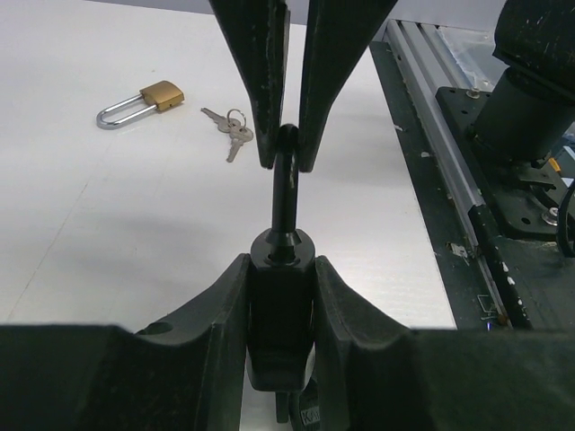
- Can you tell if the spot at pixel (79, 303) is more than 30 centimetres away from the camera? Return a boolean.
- False
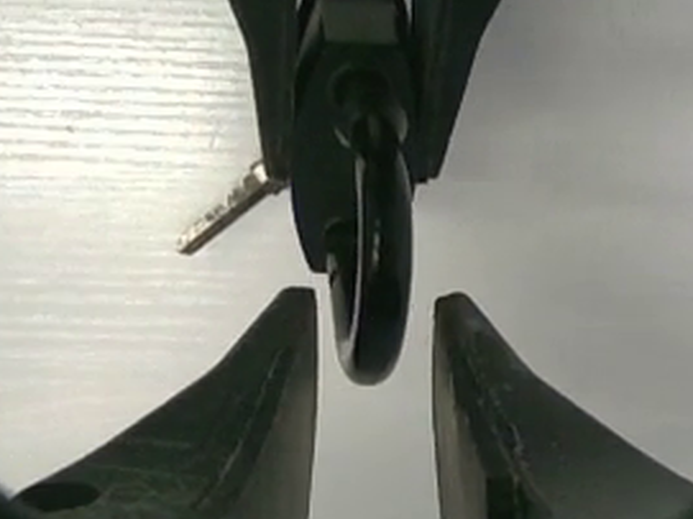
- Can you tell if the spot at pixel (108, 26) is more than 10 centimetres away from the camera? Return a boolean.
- True
